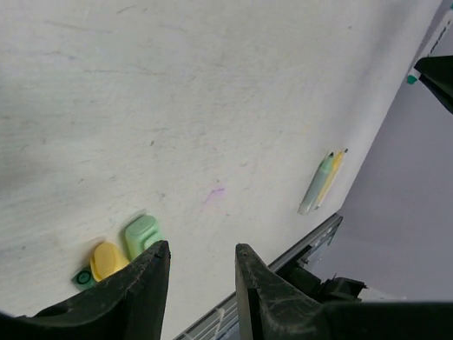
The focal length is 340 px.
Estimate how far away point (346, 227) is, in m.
0.878
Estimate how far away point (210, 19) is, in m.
0.188
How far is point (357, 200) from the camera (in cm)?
83.8
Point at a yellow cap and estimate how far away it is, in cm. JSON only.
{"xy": [108, 261], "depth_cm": 19.8}
